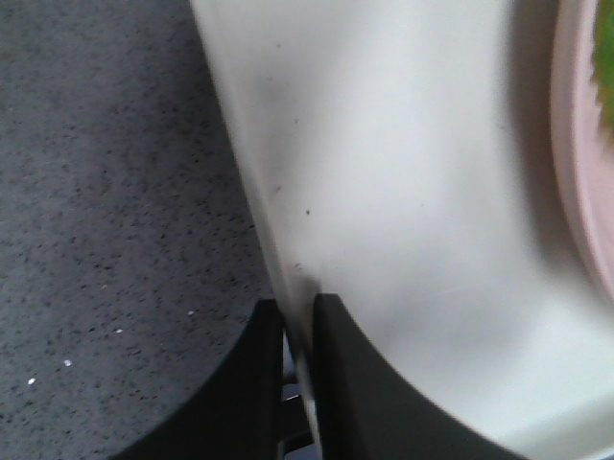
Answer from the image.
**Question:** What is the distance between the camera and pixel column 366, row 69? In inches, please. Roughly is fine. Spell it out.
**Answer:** Five inches

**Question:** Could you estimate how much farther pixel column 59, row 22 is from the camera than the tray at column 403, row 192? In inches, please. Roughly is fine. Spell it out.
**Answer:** Five inches

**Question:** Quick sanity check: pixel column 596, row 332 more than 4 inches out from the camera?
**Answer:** Yes

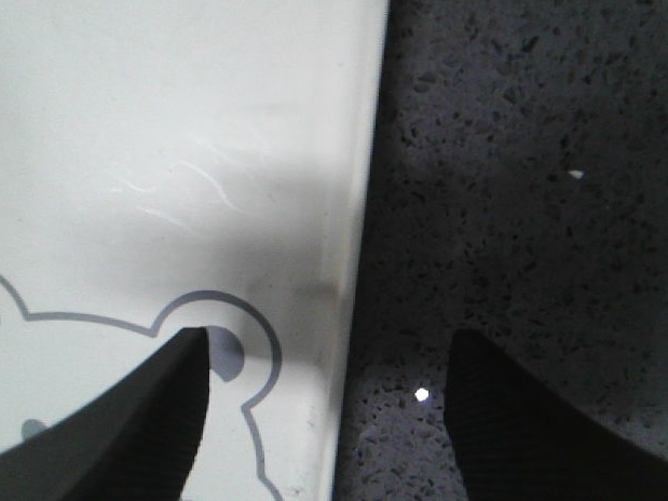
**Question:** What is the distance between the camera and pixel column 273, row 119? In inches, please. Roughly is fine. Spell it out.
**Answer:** Five inches

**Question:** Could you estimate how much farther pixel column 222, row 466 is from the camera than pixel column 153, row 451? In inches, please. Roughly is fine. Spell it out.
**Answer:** Three inches

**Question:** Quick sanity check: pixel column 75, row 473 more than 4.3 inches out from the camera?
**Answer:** No

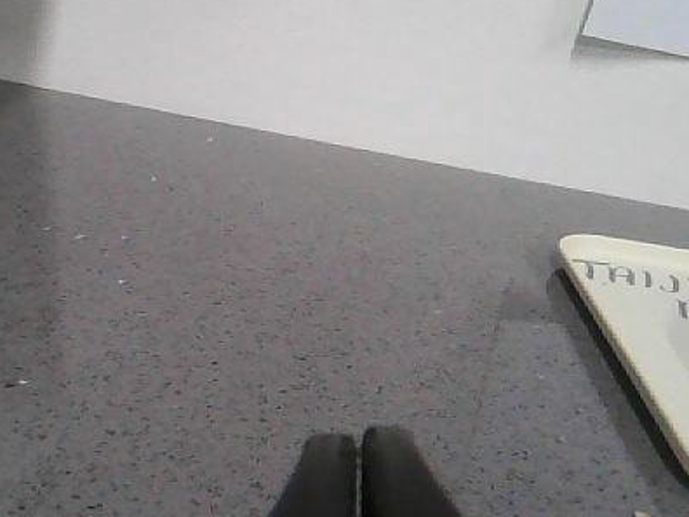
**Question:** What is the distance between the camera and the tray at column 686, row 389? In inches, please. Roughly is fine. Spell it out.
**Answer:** Sixteen inches

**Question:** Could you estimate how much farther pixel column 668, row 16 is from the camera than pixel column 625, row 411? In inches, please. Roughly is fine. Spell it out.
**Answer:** Eleven inches

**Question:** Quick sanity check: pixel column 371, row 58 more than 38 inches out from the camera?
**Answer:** No

